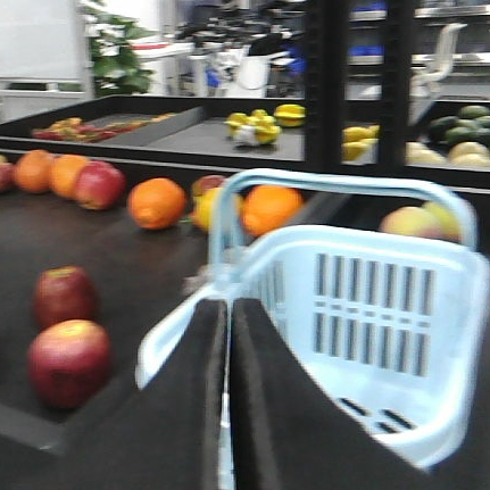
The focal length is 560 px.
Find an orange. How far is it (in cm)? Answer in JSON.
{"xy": [156, 200], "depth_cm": 95.6}
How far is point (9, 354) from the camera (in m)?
0.638
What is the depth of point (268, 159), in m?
1.153
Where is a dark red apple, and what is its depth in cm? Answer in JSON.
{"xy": [69, 354], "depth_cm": 52.8}
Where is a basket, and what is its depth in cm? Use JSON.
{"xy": [381, 313], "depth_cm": 53.4}
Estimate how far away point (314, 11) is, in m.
0.947
